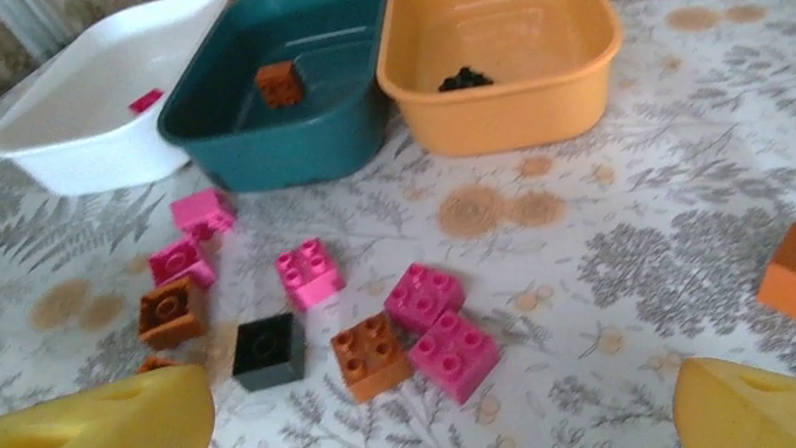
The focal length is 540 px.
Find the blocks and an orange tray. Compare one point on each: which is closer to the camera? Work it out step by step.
Blocks: at (452, 354), depth: about 25.3 cm
Orange tray: at (502, 119), depth: about 34.7 cm
Compare the depths: 25.3 < 34.7
Closer: blocks
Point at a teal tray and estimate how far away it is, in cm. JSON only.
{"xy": [296, 151], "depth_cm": 36.1}
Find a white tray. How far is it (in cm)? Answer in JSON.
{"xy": [77, 159], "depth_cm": 40.8}
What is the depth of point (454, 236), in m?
0.335
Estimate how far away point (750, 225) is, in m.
0.295
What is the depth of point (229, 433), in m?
0.273
